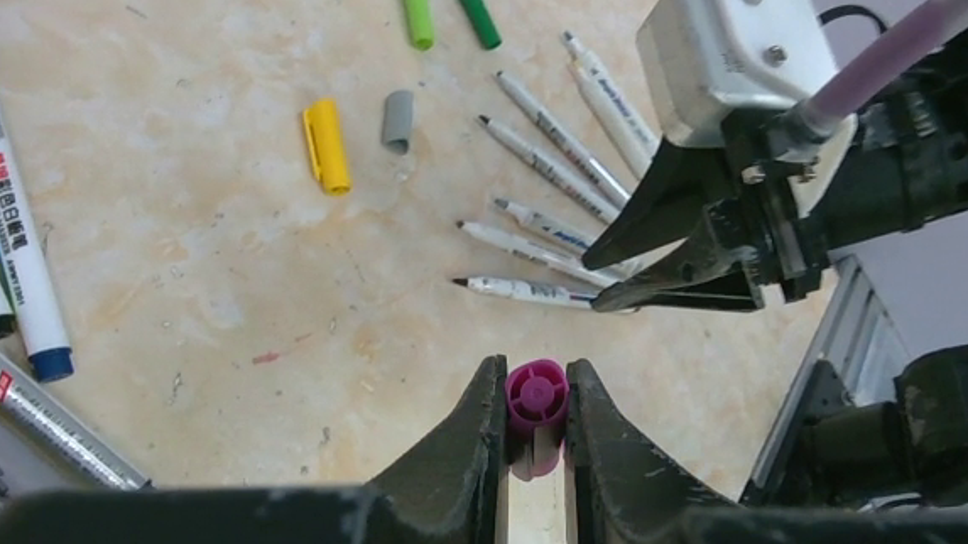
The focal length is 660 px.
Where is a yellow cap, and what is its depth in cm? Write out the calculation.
Location: (320, 117)
Opposite edges: (317, 101), (335, 194)
Size in pixels = sqrt((335 - 317)^2 + (194 - 101)^2) = 95 px
True size ≈ 4.2 cm
Distance from the camera = focal length * true size / size in pixels = 660 * 4.2 / 95 = 29.2 cm
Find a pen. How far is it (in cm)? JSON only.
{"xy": [560, 137], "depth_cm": 40.1}
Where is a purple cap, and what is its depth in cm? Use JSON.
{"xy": [538, 391], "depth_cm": 13.0}
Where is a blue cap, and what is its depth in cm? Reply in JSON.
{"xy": [49, 365], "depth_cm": 18.4}
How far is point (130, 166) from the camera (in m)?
0.226
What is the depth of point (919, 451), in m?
0.397
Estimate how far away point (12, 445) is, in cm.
17.2
